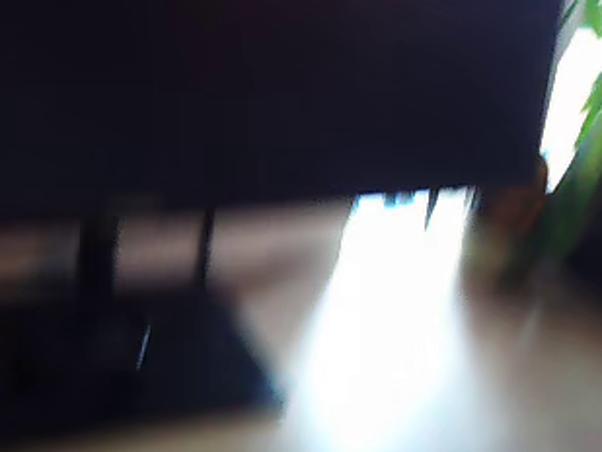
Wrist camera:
excess range of the surface at column 532, row 166 relative to the surface at column 273, row 195 (centimetres): 9.2
the surface at column 211, row 279 depth (from camera) (centimetres): 62.0
depth of the surface at column 417, row 423 (centimetres): 51.0
estimated depth of the surface at column 199, row 162 (centimetres): 48.1
the surface at column 108, row 14 depth (centimetres): 42.5
Euclidean the surface at column 199, row 162–the surface at column 108, row 14 (centimetres): 9.3
